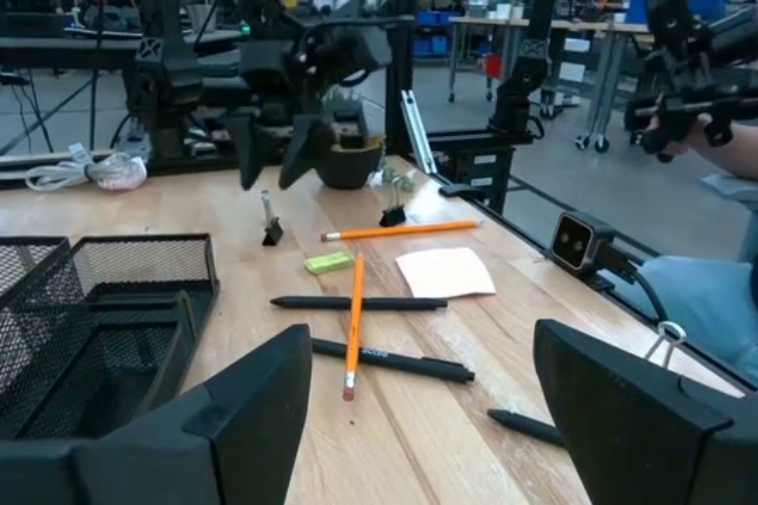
[request] With the black pen seen at [431, 366] as the fixed target, is the orange pencil seen at [360, 260] moved down or up in the image?
A) down
B) up
[reply] A
[request] Pretend the robot grabs the orange pencil seen at [360, 260] and brings it to the organizer seen at [62, 324]. Does the gripper carry it left or right in the frame?
A) left
B) right
[reply] A
[request] Pick right or left: which side of the gripper is the black pen seen at [431, 366] on in the image?
A) left
B) right
[reply] B
[request] compared to the orange pencil seen at [360, 260], is the organizer seen at [62, 324] closer to or farther from the camera?
A) farther
B) closer
[reply] B
